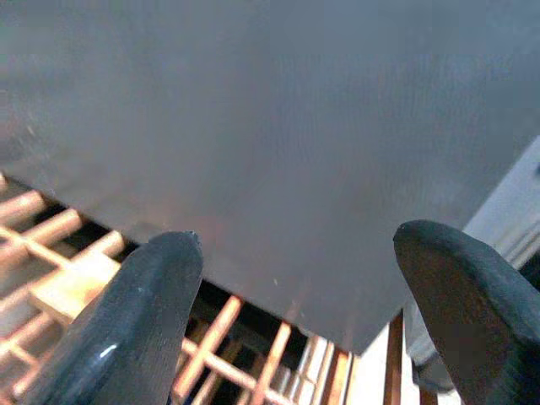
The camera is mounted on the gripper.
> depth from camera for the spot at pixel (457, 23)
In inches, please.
Roughly 5.7 inches.
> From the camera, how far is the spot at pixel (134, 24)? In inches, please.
Roughly 7.7 inches.
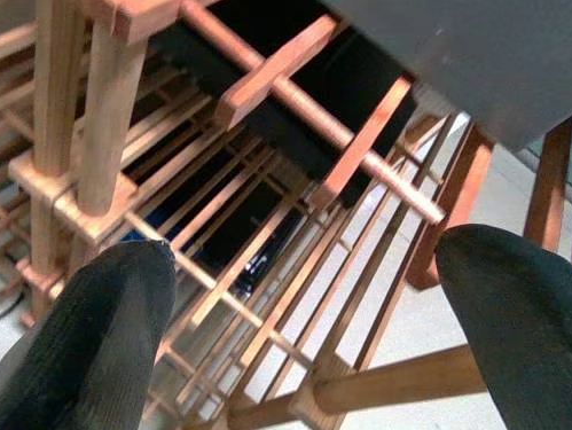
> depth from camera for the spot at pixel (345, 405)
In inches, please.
Roughly 12.7 inches.
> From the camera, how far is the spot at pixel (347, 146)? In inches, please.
Roughly 8.1 inches.
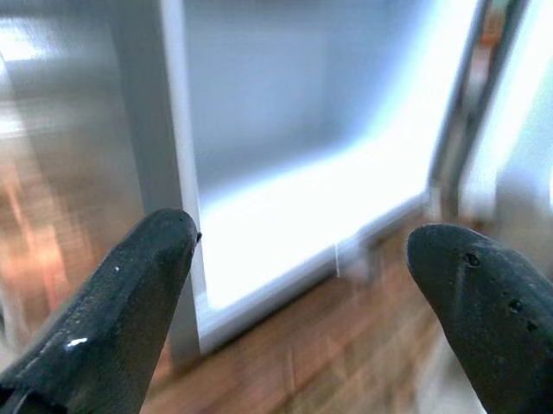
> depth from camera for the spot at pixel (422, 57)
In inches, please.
Roughly 15.6 inches.
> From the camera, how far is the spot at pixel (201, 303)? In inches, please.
Roughly 9.9 inches.
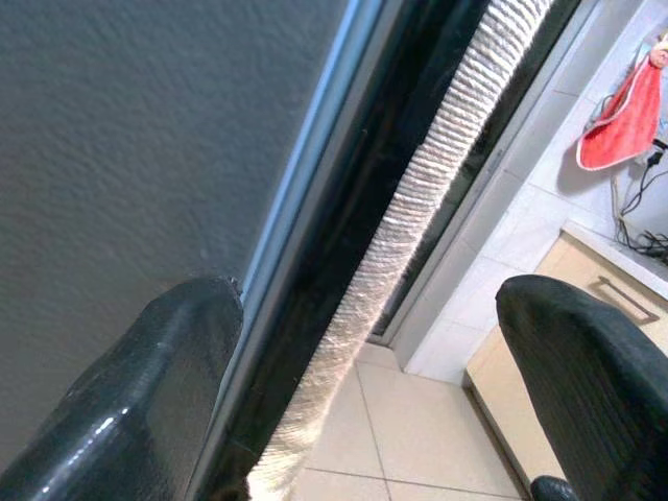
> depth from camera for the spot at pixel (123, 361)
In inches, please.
Roughly 2.5 inches.
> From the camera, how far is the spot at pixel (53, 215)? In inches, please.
Roughly 3.9 inches.
